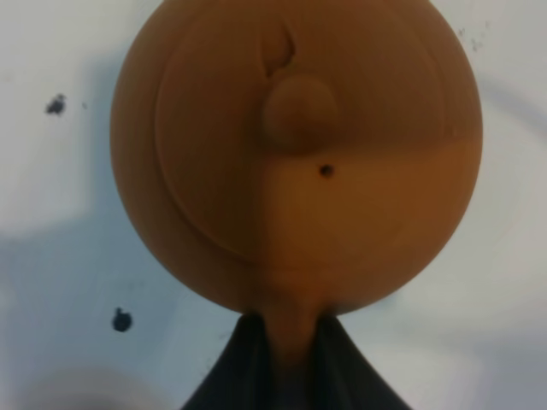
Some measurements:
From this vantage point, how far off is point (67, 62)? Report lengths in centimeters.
Around 27.6 cm
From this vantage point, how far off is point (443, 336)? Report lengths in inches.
Around 8.9 in
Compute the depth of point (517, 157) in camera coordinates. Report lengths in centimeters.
Around 22.9 cm
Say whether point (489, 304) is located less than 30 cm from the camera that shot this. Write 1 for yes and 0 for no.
1
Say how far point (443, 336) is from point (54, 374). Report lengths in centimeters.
Around 18.2 cm
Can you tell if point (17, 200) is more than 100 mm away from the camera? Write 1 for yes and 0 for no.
1
